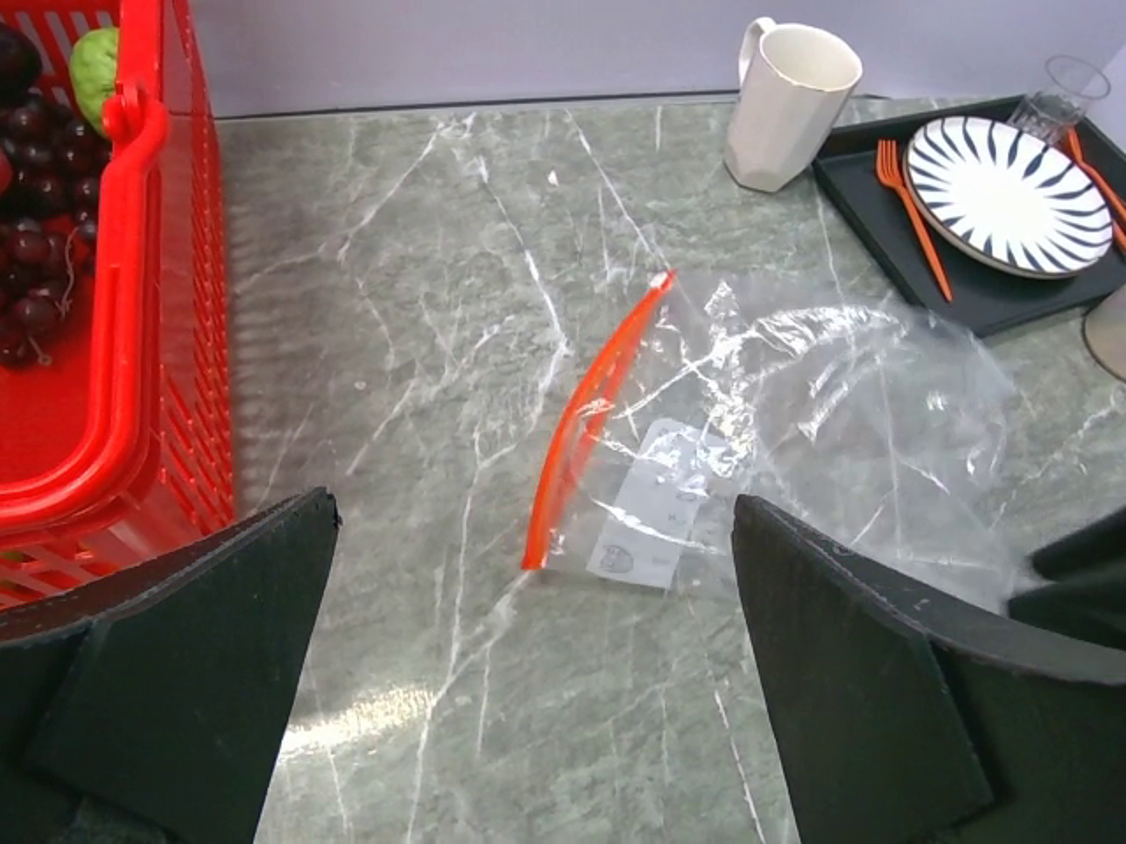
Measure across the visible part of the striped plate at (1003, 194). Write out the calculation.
Real span ≈ 19.7 cm
Edges: (909, 149), (1107, 248)
Apparent span = √((1107 - 909)² + (248 - 149)²) = 221 px
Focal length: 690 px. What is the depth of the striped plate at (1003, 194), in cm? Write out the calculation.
Depth = focal length × real span / apparent span = 690 × 19.7 / 221 = 61.5 cm
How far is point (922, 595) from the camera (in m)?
0.091
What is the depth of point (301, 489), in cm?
42.5
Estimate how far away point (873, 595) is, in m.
0.089
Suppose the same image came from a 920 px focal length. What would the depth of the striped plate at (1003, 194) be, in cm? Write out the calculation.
Depth = focal length × real span / apparent span = 920 × 19.7 / 221 = 82.0 cm
